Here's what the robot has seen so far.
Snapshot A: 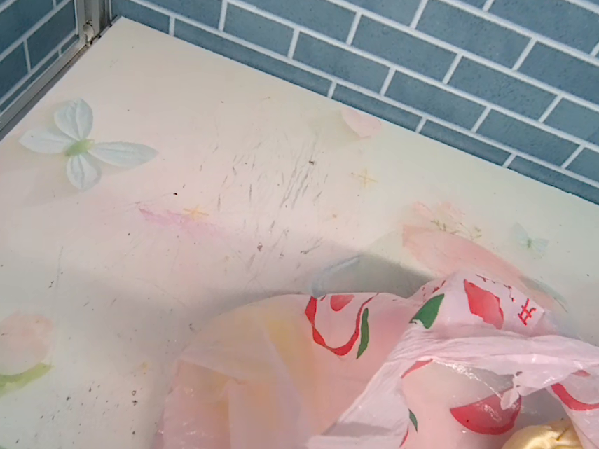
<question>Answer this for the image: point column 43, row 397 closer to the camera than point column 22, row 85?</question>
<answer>Yes.</answer>
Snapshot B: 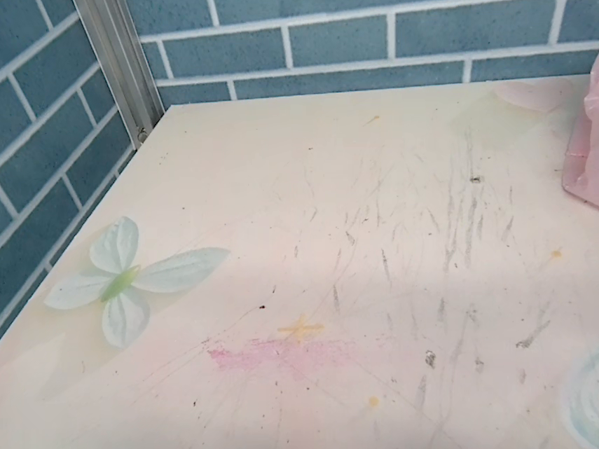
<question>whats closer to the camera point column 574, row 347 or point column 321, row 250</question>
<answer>Point column 574, row 347.</answer>
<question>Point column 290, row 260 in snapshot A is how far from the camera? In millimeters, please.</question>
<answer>428 millimeters.</answer>
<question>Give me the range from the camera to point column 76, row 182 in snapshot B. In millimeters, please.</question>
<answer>427 millimeters.</answer>
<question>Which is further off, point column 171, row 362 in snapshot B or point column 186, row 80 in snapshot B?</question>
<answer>Point column 186, row 80 in snapshot B.</answer>
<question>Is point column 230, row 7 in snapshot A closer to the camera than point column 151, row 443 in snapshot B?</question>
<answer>No.</answer>
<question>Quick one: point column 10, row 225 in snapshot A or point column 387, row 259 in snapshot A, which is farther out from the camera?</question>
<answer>Point column 387, row 259 in snapshot A.</answer>
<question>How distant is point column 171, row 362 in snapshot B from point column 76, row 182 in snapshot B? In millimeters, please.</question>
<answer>251 millimeters.</answer>
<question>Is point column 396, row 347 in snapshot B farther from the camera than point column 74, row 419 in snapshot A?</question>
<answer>No.</answer>
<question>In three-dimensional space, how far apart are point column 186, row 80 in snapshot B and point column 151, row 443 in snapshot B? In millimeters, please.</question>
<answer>373 millimeters.</answer>
